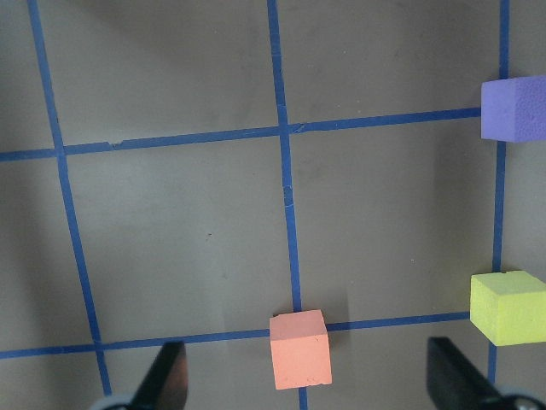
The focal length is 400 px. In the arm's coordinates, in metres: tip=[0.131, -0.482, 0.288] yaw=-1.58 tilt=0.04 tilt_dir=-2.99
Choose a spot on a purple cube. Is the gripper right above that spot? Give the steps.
Purple cube: pixel (514, 107)
Going straight down, the gripper lands at: (284, 217)
Offset right in the picture ≈ 0.214 m
Offset up in the picture ≈ 0.112 m
Picture right, in the arm's axes = (cos(yaw), sin(yaw)) = (cos(-1.58), sin(-1.58)) = (-0.009, -1.000)
Picture up, in the arm's axes = (-sin(yaw), cos(yaw)) = (1.000, -0.009)
Move = offset right × picture right + offset up × picture up = 0.214 × (-0.009, -1.000) + 0.112 × (1.000, -0.009) = (0.110, -0.215) m
Target = tip + move = (0.131, -0.482) + (0.110, -0.215) = (0.241, -0.697) m
Distance to move = √(0.110² + (-0.215)²) = 0.242 m
Lined up (within 0.02 m)? 0.242 ≥ 0.02, so no
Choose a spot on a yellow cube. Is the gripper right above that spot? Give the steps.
Yellow cube: pixel (510, 307)
Going straight down, the gripper lands at: (284, 217)
Offset right in the picture ≈ 0.233 m
Offset up in the picture ≈ -0.091 m
Picture right, in the arm's axes = (cos(yaw), sin(yaw)) = (cos(-1.58), sin(-1.58)) = (-0.009, -1.000)
Picture up, in the arm's axes = (-sin(yaw), cos(yaw)) = (1.000, -0.009)
Move = offset right × picture right + offset up × picture up = 0.233 × (-0.009, -1.000) + (-0.091) × (1.000, -0.009) = (-0.093, -0.232) m
Target = tip + move = (0.131, -0.482) + (-0.093, -0.232) = (0.038, -0.714) m
Distance to move = √((-0.093)² + (-0.232)²) = 0.250 m
Lined up (within 0.02 m)? 0.250 ≥ 0.02, so no
